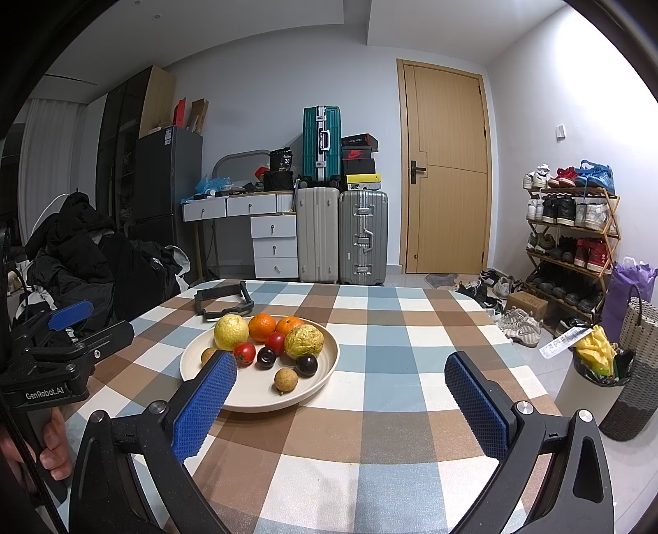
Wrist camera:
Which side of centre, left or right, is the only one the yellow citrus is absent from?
Right
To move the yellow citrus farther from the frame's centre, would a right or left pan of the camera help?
Right
